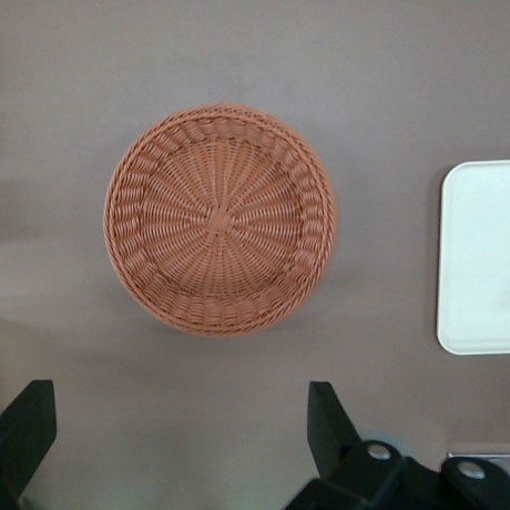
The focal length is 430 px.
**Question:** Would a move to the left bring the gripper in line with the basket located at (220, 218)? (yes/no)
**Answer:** No.

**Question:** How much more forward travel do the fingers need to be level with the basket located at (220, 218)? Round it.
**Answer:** Roughly 43cm.

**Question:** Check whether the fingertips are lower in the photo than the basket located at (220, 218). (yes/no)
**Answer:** Yes.

